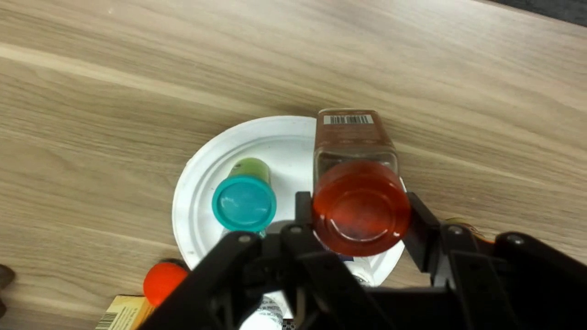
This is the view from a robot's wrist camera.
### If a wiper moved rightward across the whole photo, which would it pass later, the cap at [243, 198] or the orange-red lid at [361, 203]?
the orange-red lid

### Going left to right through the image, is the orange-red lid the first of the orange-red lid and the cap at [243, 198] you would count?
no

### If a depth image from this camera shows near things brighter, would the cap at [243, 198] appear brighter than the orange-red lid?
no

